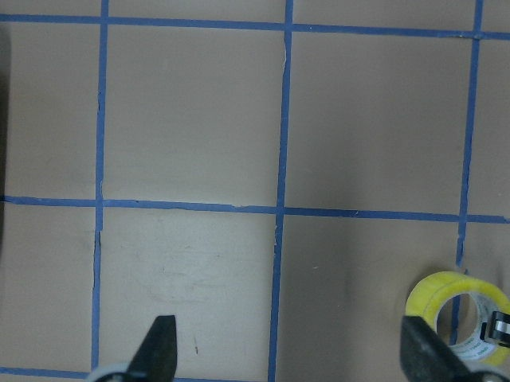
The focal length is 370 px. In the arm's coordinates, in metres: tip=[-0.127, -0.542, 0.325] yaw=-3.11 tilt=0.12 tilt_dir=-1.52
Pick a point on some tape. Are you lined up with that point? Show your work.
Tape: pixel (440, 286)
Going straight down, the gripper lands at: (269, 236)
Gap right in the image ~ 0.201 m
Gap up in the image ~ -0.058 m
Image right, in the arm's axes = (cos(yaw), sin(yaw)) = (cos(-3.11), sin(-3.11)) = (-1.000, -0.032)
Image up, in the arm's axes = (-sin(yaw), cos(yaw)) = (0.032, -1.000)
Move = gap right * image right + gap up * image up = 0.201 * (-1.000, -0.032) + (-0.058) * (0.032, -1.000) = (-0.203, 0.052) m
Goal = tip + move = (-0.127, -0.542) + (-0.203, 0.052) = (-0.330, -0.490) m
Distance to move = sqrt((-0.203)**2 + 0.052**2) = 0.210 m
Lined up (within 0.02 m)? 0.210 >= 0.02, so no
